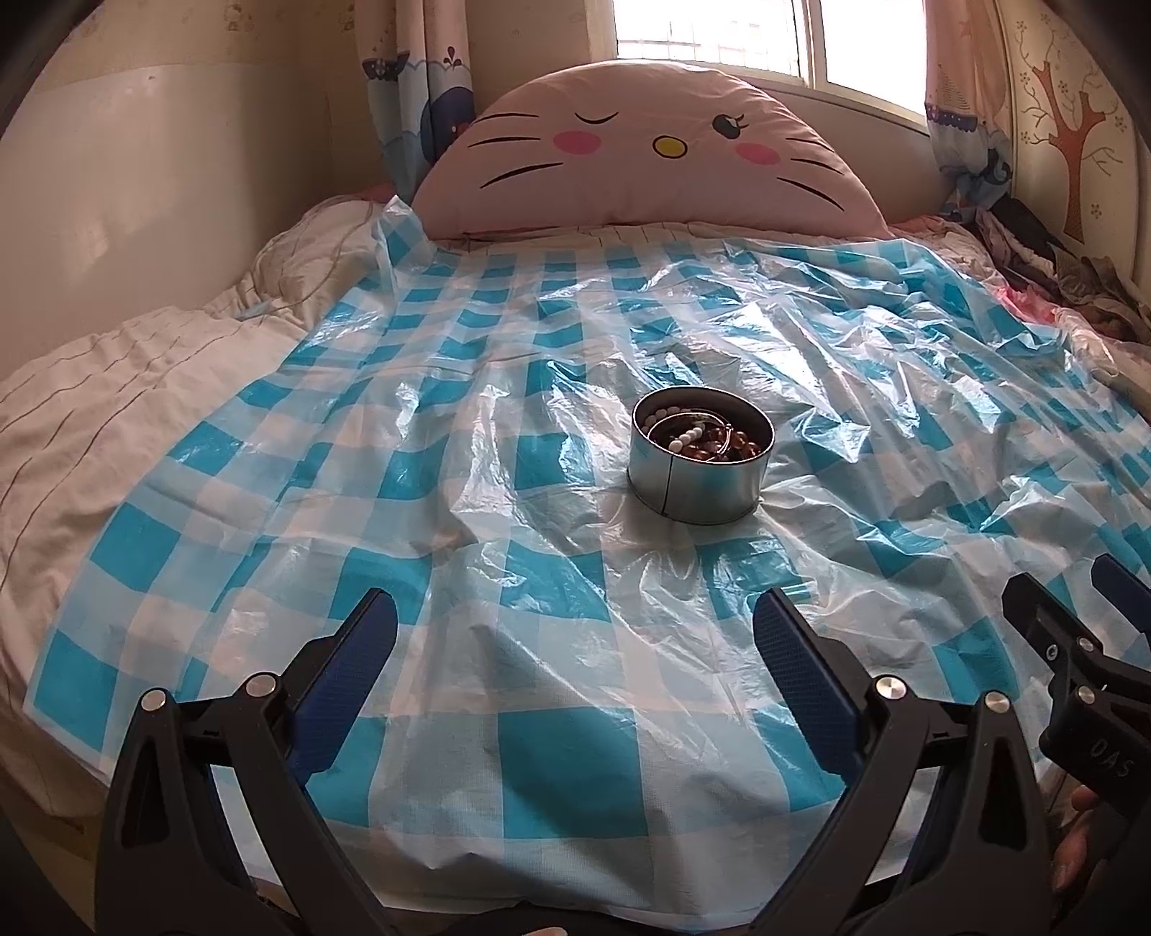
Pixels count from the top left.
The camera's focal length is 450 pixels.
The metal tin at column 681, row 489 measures 8.8 centimeters across.
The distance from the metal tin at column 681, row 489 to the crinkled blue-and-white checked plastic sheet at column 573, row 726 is 16.0 centimeters.
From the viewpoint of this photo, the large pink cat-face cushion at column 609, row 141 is 75.1 centimeters away.
